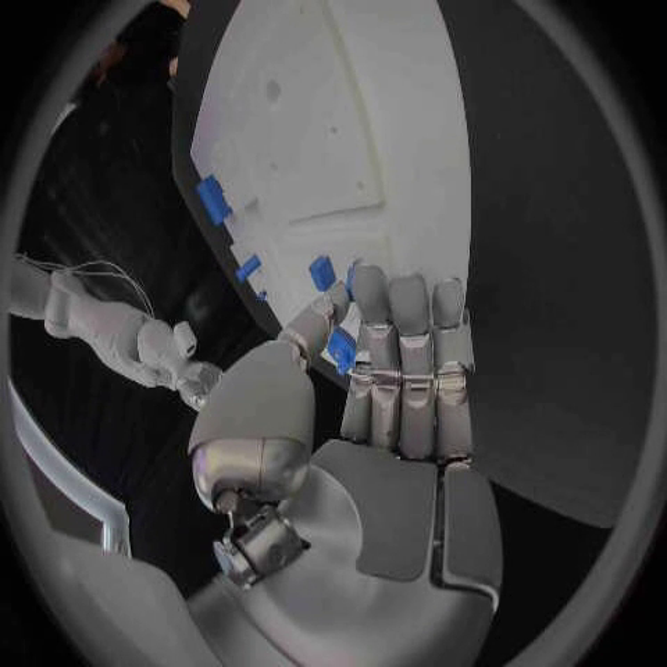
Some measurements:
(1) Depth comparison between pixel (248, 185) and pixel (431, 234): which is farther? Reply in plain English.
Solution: Pixel (248, 185) is further away.
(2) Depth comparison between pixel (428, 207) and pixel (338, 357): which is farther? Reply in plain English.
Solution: Pixel (338, 357) is further away.
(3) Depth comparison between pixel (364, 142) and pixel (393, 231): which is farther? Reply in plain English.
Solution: Pixel (393, 231) is further away.
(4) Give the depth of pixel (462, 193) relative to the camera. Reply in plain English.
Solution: Roughly 7.0 centimeters from the viewpoint.
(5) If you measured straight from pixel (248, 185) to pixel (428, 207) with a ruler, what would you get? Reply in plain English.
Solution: Roughly 18.0 centimeters.
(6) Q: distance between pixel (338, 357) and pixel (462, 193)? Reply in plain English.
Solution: The distance is about 20.5 centimeters.
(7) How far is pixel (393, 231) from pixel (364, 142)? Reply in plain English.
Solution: I'd say 4.7 centimeters.
